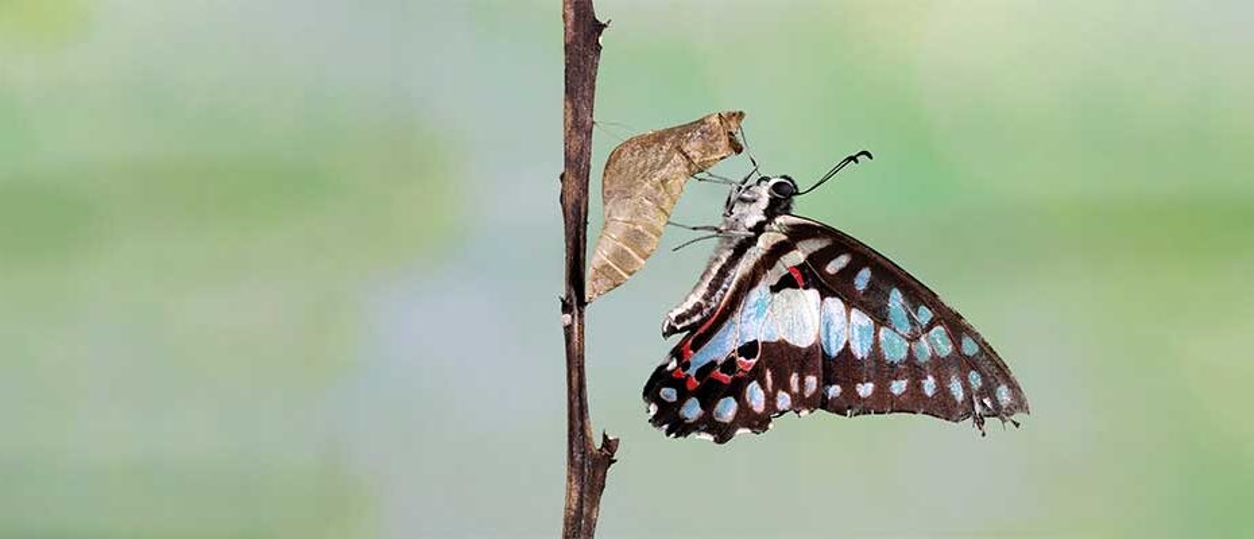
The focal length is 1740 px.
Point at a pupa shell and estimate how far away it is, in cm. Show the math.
Position in the image: (651, 192)
Edge pixels: (587, 299), (718, 112)
Size in the image = √((718 - 587)² + (299 - 112)²) = 228 px
Real size ≈ 2.7 cm
Distance = focal length × real size / size in the image = 1740 × 2.7 / 228 = 20.6 cm
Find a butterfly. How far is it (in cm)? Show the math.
Position in the image: (813, 332)
Edge pixels: (668, 313), (1013, 375)
Size in the image = √((1013 - 668)² + (375 - 313)²) = 351 px
Real size ≈ 4.6 cm
Distance = focal length × real size / size in the image = 1740 × 4.6 / 351 = 22.8 cm
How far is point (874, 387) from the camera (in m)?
0.23
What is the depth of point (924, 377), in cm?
22.8
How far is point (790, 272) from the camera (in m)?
0.23
